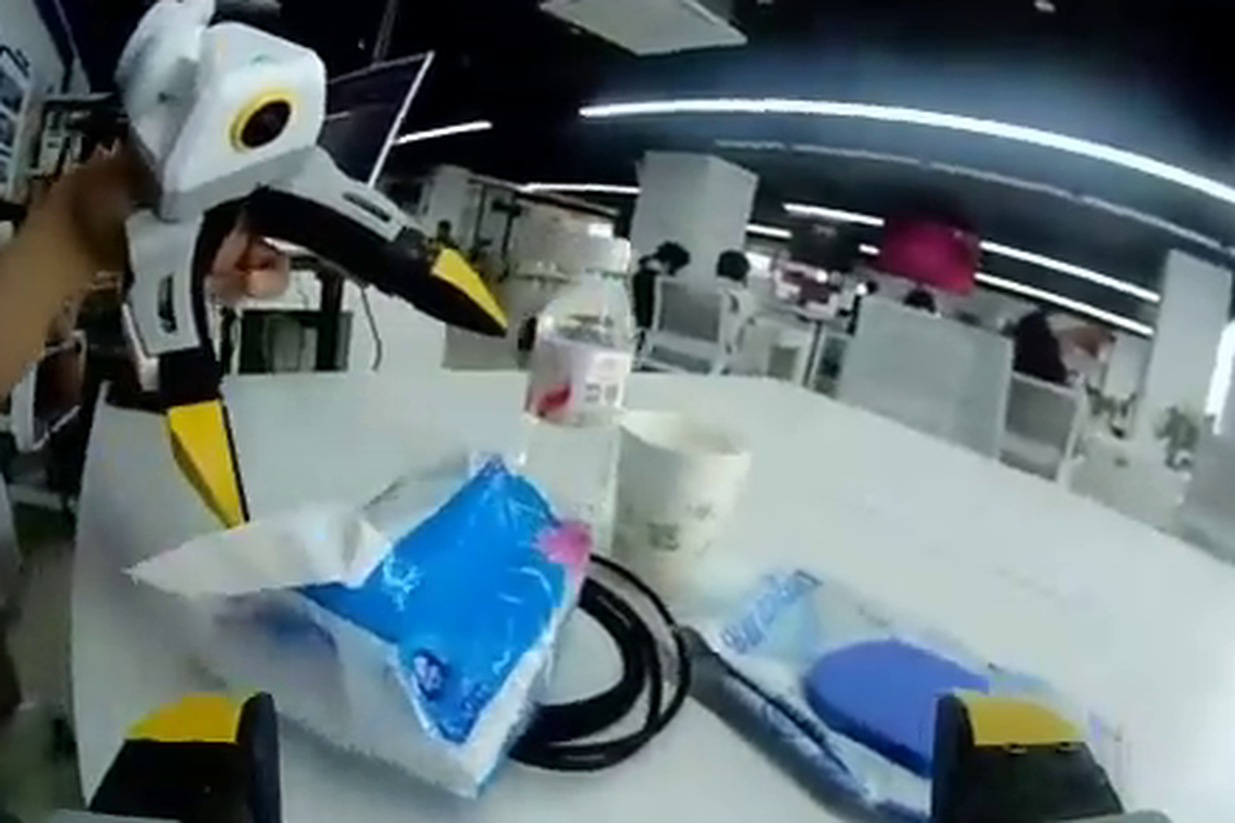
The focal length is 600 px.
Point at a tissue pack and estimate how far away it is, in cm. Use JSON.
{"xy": [401, 617], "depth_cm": 15.9}
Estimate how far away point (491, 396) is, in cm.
64.9
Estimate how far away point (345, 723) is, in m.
0.150
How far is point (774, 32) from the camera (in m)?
2.948
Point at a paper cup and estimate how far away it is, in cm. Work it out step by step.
Location: (681, 477)
Endpoints: (616, 479), (725, 523)
Size in the image = √((725 − 616)² + (523 − 479)²) = 118 px
Physical size ≈ 6.1 cm
Distance from the camera = focal length × physical size ÷ size in the image = 600 × 6.1 ÷ 118 = 31.0 cm
